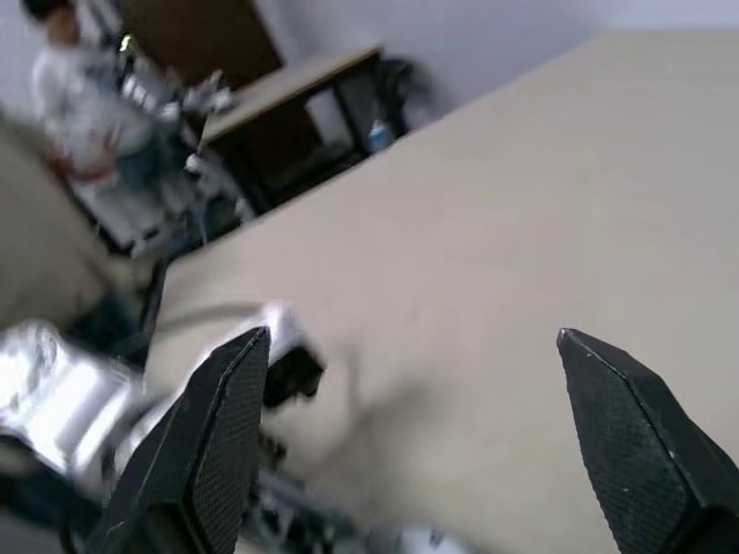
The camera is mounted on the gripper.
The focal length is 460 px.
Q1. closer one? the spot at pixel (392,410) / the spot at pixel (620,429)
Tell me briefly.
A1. Should be the spot at pixel (620,429).

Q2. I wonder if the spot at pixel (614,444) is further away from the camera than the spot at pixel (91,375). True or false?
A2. False

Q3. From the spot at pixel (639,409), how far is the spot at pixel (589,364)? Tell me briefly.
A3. 1.6 cm or so.

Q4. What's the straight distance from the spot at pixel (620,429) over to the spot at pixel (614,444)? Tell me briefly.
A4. Roughly 0.3 cm.

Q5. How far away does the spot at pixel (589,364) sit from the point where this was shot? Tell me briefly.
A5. Around 8.9 cm.

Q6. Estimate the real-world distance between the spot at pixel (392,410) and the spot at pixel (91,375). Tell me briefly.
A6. About 15.3 cm.

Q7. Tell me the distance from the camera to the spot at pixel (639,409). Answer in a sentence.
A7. It's 7.4 cm away.

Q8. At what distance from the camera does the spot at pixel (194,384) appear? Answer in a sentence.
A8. The spot at pixel (194,384) sits about 8.0 cm away.

